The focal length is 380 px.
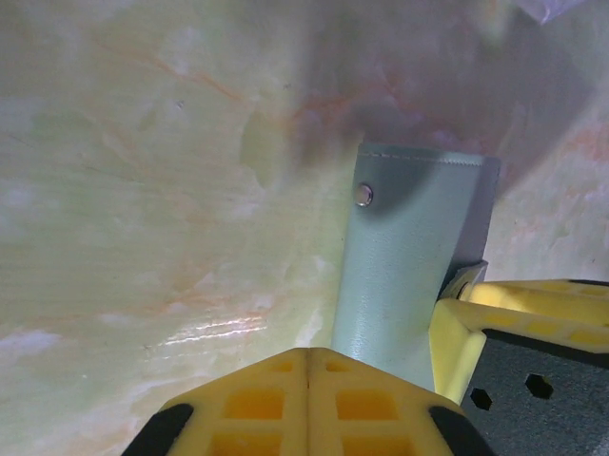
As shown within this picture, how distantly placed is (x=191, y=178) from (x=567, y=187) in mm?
241

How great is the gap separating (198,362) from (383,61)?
11.2 cm

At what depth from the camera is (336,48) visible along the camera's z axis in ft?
0.369

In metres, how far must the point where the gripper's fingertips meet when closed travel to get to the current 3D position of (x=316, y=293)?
0.034

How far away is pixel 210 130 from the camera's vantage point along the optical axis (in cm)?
9.6

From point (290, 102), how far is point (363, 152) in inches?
1.09

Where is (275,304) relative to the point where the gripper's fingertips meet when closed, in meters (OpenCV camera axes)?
(-0.010, -0.005, 0.024)

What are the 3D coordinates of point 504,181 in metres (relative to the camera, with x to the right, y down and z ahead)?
(0.101, -0.023, 0.187)

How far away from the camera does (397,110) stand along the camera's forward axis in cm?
13.3

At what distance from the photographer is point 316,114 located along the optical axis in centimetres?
11.3

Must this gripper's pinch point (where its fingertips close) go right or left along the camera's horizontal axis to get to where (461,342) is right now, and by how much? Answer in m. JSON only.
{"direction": "right", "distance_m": 0.044}

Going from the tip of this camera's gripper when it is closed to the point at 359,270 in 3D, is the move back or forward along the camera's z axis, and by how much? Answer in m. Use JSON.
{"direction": "forward", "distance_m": 0.024}

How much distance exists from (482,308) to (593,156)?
199 mm

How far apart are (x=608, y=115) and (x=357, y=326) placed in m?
0.249

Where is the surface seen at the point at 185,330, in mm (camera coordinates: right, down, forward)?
(-33, 28, 103)

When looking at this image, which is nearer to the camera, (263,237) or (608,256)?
(263,237)

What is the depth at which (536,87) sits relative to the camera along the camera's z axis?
186 mm

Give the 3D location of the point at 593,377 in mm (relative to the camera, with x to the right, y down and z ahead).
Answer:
(63, 33, 81)

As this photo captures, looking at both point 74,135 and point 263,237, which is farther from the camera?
point 263,237

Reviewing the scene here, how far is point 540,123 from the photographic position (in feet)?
0.643

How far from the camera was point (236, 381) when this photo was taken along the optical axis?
7.3 cm

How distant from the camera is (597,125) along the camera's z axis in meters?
0.241

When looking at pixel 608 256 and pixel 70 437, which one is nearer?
pixel 70 437

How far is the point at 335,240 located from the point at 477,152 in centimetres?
8.7

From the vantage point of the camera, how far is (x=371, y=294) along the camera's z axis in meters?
0.118

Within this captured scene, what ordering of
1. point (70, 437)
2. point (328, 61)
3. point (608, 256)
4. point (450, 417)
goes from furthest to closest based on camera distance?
point (608, 256), point (328, 61), point (70, 437), point (450, 417)

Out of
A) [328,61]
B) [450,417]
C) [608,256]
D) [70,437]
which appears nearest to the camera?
[450,417]
